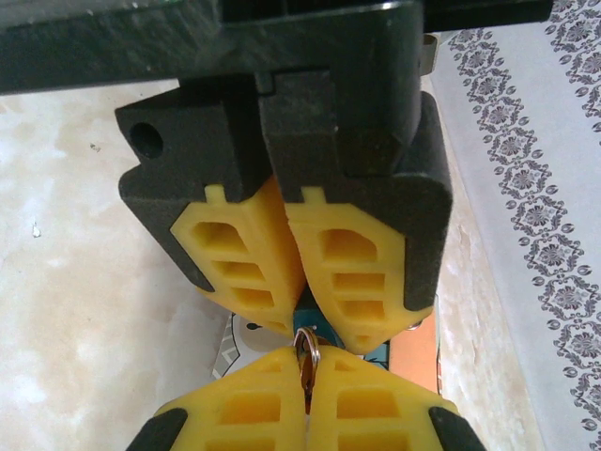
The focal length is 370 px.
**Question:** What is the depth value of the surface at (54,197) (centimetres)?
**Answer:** 18.1cm.

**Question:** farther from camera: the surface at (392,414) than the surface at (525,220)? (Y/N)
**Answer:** N.

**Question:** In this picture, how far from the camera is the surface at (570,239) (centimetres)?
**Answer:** 49.5cm.

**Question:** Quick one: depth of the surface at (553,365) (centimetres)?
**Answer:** 48.3cm.

